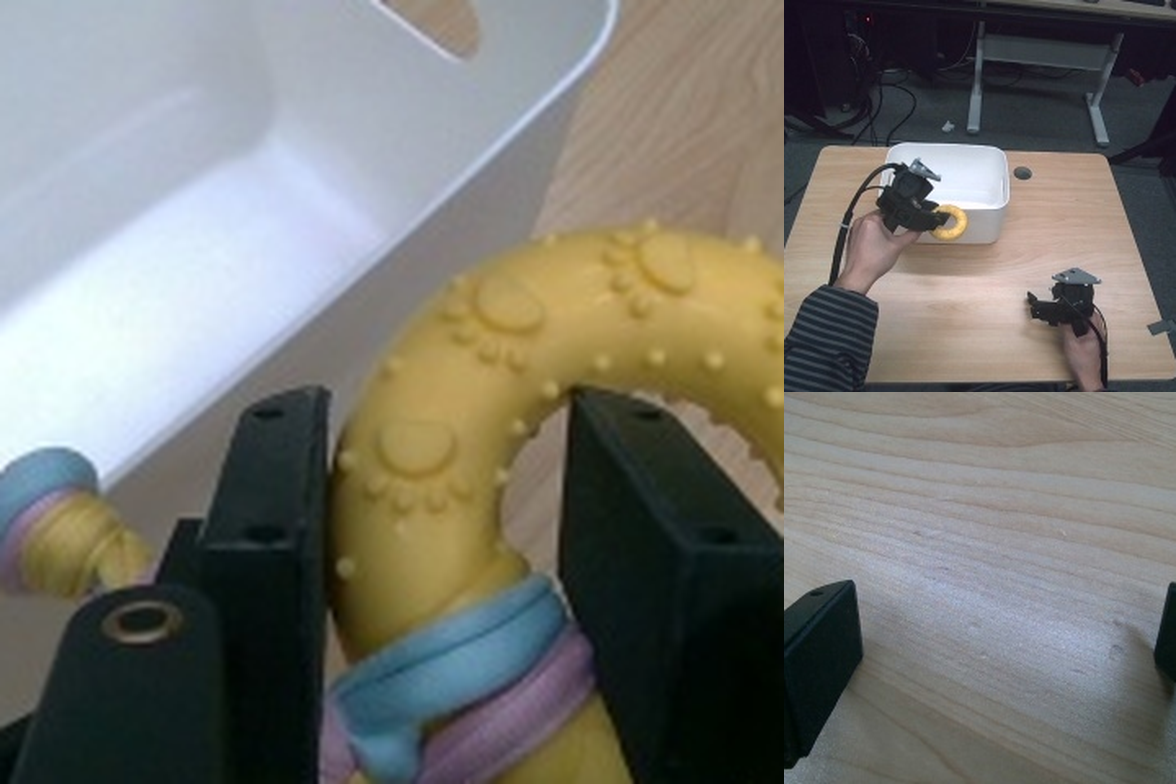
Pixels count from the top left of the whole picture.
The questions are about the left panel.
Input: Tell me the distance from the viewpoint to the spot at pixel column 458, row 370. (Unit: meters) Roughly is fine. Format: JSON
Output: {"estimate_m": 0.10}
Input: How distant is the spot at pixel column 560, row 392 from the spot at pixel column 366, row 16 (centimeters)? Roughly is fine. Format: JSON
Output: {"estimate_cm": 22}
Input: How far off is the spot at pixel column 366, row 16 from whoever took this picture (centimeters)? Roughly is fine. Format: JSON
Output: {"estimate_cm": 28}
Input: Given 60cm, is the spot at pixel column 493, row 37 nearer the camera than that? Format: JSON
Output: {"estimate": true}
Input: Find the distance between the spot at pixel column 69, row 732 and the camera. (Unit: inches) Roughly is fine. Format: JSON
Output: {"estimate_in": 2}
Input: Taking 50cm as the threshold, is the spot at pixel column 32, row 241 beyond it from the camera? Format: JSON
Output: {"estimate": false}
